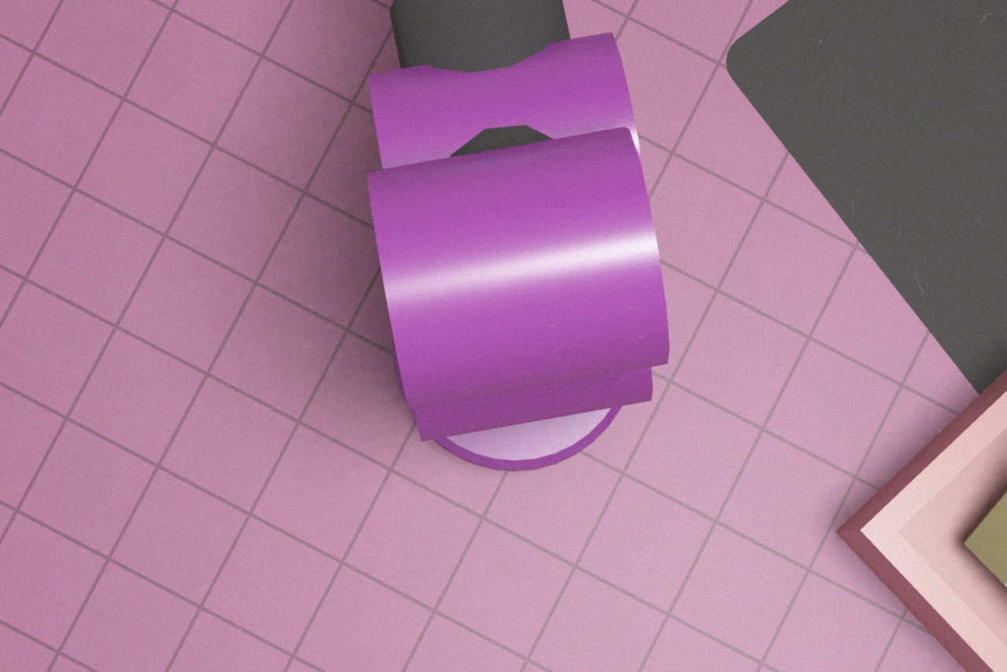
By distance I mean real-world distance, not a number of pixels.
the spot at pixel [260, 216] → the spot at pixel [429, 352] length - 33 centimeters
the spot at pixel [392, 227] → the spot at pixel [390, 340] length - 31 centimeters
the spot at pixel [651, 192] → the spot at pixel [927, 545] length - 21 centimeters
